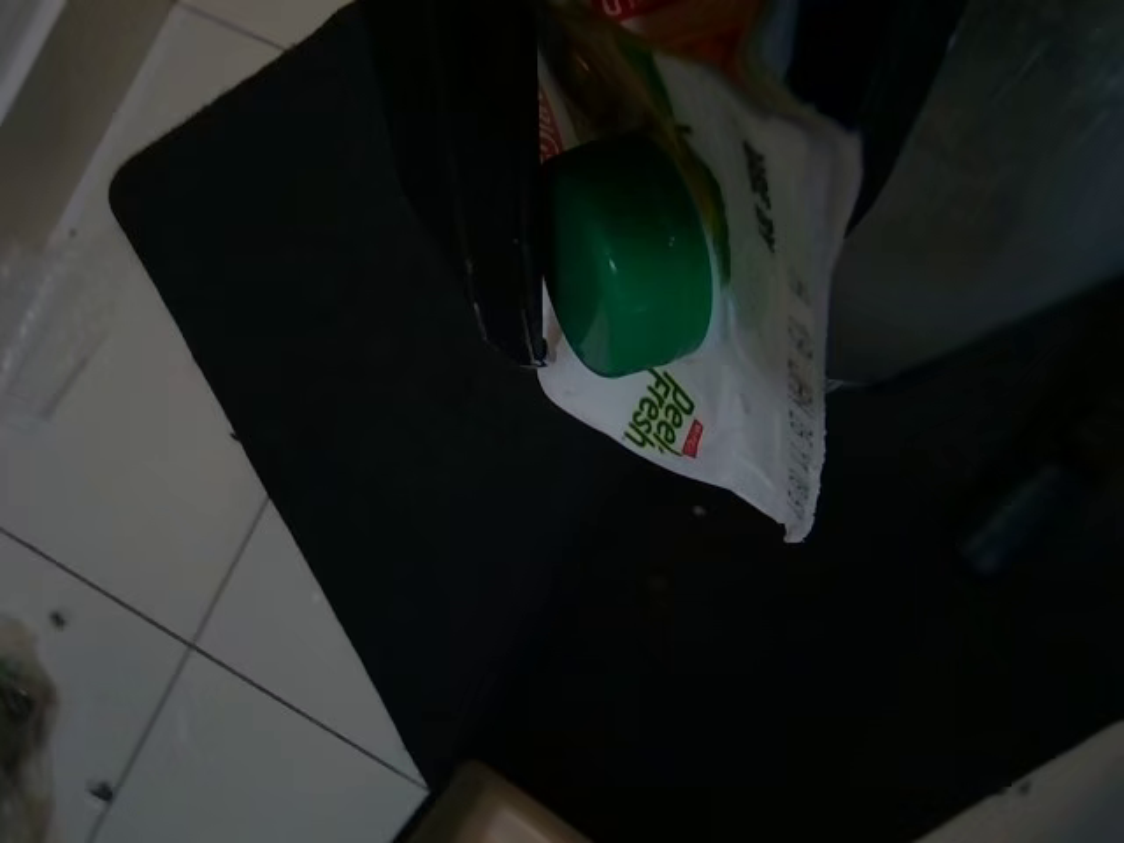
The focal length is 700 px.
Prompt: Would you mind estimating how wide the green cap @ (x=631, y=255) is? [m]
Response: My estimate is 0.020 meters.

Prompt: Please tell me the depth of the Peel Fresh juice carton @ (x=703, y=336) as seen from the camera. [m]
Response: It's roughly 0.083 meters from the lens.

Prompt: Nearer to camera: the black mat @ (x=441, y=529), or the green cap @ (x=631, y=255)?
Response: That's the green cap.

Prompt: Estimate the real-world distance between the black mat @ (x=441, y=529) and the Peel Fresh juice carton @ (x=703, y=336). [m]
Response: Around 0.618 meters, point to point.

